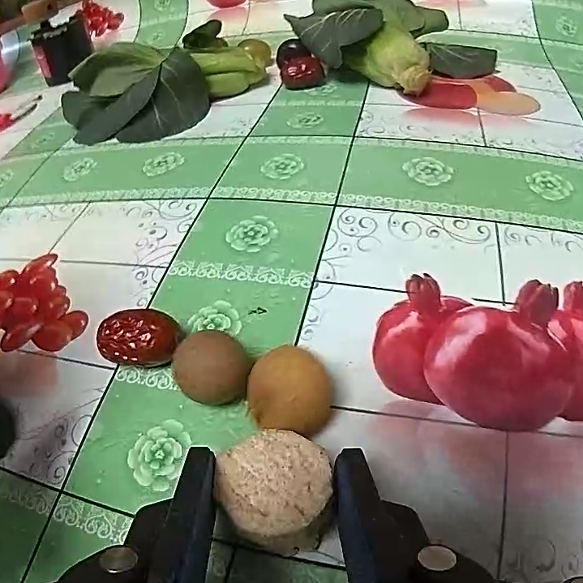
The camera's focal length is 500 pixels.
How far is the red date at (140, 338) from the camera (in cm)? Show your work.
Actual size: about 1.9 cm
Edges: (140, 308), (140, 366)
Size in the image = 366 - 308 = 58 px
Depth = focal length * actual size / size in the image = 500 * 1.9 / 58 = 16.4 cm
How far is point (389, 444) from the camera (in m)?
0.135
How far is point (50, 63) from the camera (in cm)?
39.2
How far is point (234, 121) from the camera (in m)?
0.276
